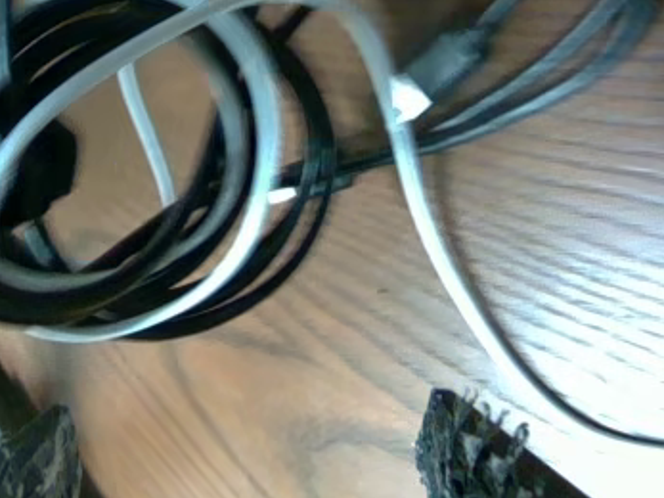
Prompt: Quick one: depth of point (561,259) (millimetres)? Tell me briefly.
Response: Depth: 152 mm.

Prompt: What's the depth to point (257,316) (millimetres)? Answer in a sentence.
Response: It's about 238 mm away.

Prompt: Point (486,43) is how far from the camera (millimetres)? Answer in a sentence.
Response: It's 154 mm away.

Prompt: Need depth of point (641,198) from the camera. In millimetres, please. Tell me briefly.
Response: Approximately 138 mm.

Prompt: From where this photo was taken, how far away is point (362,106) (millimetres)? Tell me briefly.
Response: About 184 mm from the camera.

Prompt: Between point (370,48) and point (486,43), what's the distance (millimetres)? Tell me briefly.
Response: Straight line: 35 mm.

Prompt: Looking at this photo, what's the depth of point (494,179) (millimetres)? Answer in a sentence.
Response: That's 160 mm.

